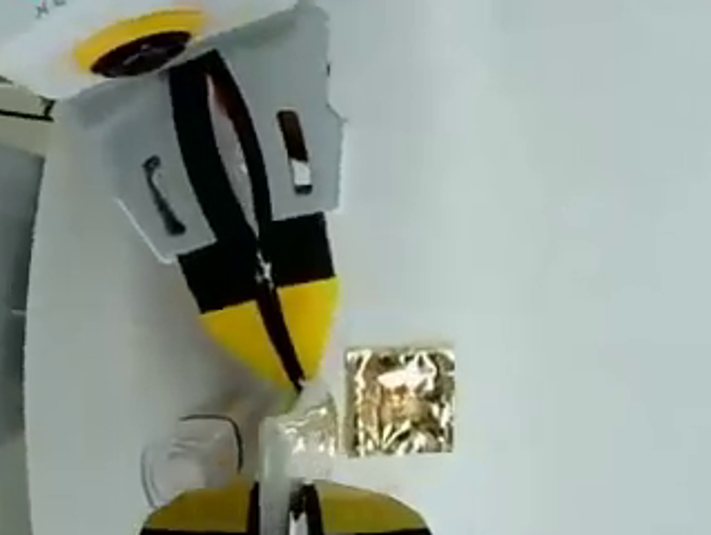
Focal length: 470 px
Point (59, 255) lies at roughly 26.6 centimetres from the camera.
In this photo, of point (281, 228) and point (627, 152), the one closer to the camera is point (281, 228).
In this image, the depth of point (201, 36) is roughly 9.1 centimetres.
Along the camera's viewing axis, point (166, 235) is 14.7 centimetres out.
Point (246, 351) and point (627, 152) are 29.7 centimetres apart.
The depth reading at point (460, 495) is 26.4 centimetres.
